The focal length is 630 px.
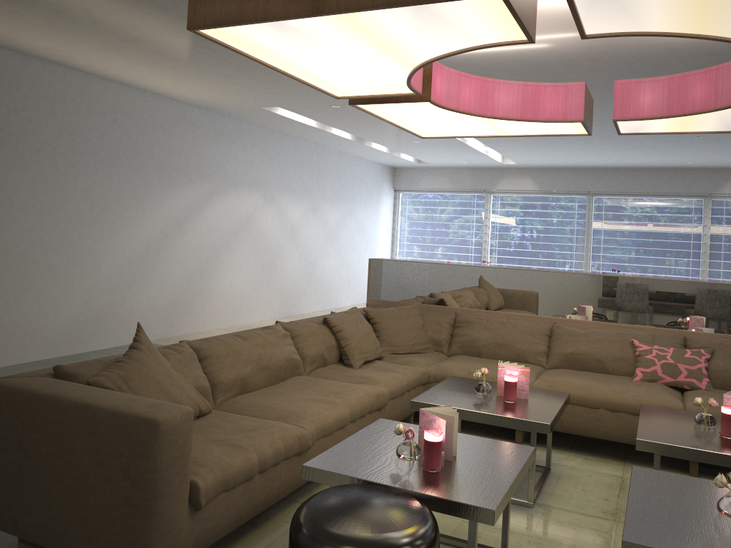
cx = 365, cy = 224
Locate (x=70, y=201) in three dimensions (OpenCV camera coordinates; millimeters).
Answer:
(-2575, -199, 5506)

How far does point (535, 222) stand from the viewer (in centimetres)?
1105

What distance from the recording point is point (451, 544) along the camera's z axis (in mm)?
2471

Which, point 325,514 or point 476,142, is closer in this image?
point 325,514

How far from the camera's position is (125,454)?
6.22 feet

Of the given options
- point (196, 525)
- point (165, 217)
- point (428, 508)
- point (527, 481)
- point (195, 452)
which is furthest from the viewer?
point (165, 217)

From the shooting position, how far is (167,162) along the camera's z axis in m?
6.56

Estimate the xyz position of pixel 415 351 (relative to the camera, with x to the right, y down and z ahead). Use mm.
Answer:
(345, 871, 4322)

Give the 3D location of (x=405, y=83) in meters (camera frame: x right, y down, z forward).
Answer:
(0.19, -0.65, 2.92)

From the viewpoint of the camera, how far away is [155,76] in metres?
5.60

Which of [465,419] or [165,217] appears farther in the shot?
[165,217]

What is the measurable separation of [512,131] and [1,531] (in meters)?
3.34

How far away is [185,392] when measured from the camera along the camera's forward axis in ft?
8.25

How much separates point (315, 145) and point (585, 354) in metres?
6.06

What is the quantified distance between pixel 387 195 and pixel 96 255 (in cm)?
671

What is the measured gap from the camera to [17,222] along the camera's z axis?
199 inches

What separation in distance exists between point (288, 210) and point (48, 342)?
12.8 feet

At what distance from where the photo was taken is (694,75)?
3.20 metres

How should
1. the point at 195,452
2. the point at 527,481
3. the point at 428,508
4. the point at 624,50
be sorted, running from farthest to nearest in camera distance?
the point at 624,50
the point at 527,481
the point at 195,452
the point at 428,508

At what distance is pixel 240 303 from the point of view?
25.6 feet

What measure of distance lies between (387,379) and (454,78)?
1.71 metres

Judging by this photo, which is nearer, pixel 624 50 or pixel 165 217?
pixel 624 50

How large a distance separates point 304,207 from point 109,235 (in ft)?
11.6
